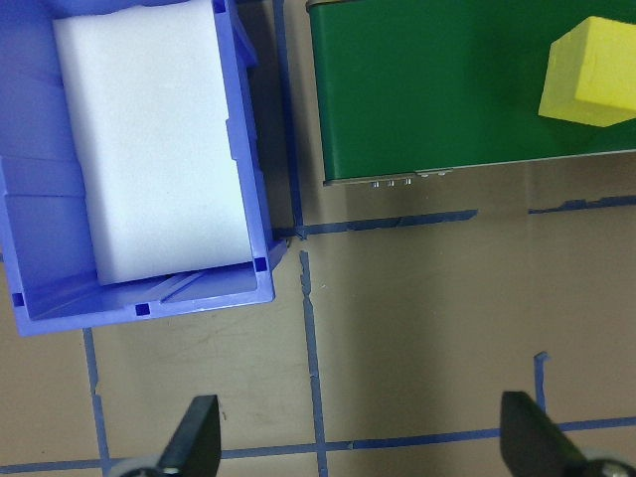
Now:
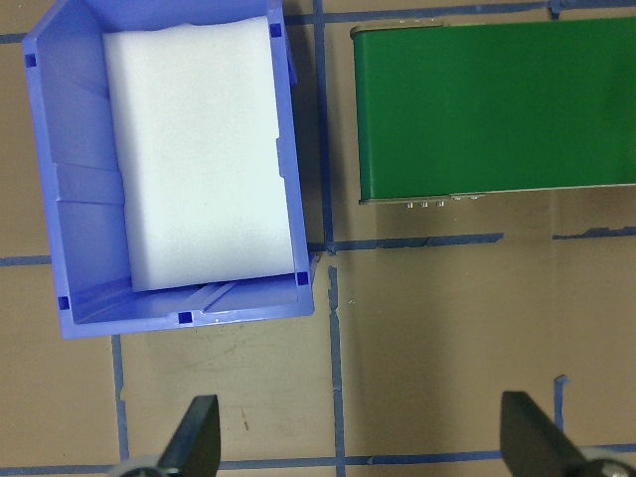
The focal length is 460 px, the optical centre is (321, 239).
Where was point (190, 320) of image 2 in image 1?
[147, 312]
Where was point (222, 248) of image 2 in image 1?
[187, 237]
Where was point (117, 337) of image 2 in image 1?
[89, 332]
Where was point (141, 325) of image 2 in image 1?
[98, 318]
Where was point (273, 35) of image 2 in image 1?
[217, 11]
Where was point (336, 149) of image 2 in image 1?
[301, 130]
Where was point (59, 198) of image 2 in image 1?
[6, 192]
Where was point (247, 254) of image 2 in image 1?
[213, 242]
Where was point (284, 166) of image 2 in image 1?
[235, 148]
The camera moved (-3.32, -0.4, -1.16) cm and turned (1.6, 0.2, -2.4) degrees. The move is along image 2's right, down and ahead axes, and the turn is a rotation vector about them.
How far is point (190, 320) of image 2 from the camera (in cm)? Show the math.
Same point in image 1: (147, 312)
Lens distortion: small
Corrected for the turn = (147, 312) rotated by (-1.6, -0.2, 2.4) degrees = (141, 318)
Disparity in x = 141 - 190 = -49 px
Pixels from centre = 141 - 321 = -180 px
Depth = (focal length * move right - pixels from centre * move ahead) / disparity = (460 * (-3.32) - (-180) * (-1.16)) / (-49) = (-1527.2 - 208.8) / (-49) = -1736 / (-49) = 35.4 cm
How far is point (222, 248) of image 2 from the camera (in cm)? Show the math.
Same point in image 1: (187, 237)
Lens distortion: small
Corrected for the turn = (187, 237) rotated by (-1.6, -0.2, 2.4) degrees = (185, 244)
Disparity in x = 185 - 222 = -37 px
Pixels from centre = 185 - 321 = -136 px
Depth = (focal length * move right - pixels from centre * move ahead) / disparity = (460 * (-3.32) - (-136) * (-1.16)) / (-37) = (-1527.2 - 157.76) / (-37) = -1684.96 / (-37) = 45.5 cm
